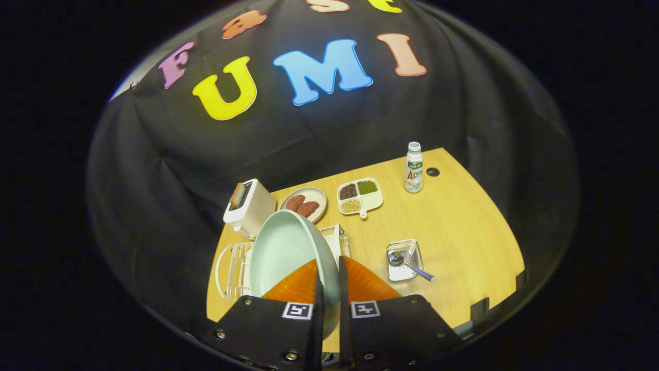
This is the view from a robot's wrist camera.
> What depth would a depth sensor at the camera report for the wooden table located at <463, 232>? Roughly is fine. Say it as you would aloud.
thirty-eight centimetres
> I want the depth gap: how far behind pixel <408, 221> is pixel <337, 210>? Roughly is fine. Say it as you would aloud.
twelve centimetres
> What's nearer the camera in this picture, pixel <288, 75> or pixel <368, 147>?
pixel <288, 75>
